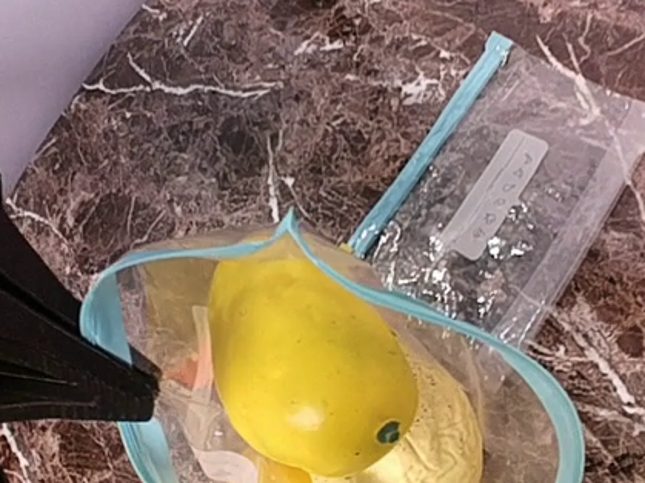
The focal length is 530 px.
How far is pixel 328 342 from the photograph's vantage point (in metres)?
0.14

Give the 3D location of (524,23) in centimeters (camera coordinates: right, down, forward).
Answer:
(14.5, -15.8, 34.0)

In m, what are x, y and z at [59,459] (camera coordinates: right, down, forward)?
(-0.217, 0.177, 0.371)

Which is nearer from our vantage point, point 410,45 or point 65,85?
point 410,45

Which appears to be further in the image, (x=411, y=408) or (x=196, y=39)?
(x=196, y=39)

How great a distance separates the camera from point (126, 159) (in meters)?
0.46

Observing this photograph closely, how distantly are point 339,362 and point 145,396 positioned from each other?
52mm

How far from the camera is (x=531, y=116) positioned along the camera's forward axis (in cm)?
31.3

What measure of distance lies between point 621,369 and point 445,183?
153 mm

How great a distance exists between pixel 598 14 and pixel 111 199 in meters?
0.43

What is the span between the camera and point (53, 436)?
0.38 meters

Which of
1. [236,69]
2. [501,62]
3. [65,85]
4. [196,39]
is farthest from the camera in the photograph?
[65,85]

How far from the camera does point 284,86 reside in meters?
0.41

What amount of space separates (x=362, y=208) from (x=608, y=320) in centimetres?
16.8

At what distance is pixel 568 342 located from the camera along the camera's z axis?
25.7 cm

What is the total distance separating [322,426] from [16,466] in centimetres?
40.7

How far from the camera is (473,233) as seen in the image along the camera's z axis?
0.30m

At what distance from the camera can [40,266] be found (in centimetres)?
12.6

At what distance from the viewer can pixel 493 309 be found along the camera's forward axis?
11.05 inches

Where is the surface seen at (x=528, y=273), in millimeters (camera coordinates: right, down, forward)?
(115, 17, 279)

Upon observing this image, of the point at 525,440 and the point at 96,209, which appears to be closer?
the point at 525,440

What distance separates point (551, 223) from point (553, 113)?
0.08 metres

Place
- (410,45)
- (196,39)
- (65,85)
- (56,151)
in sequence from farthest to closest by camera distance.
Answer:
(65,85), (56,151), (196,39), (410,45)
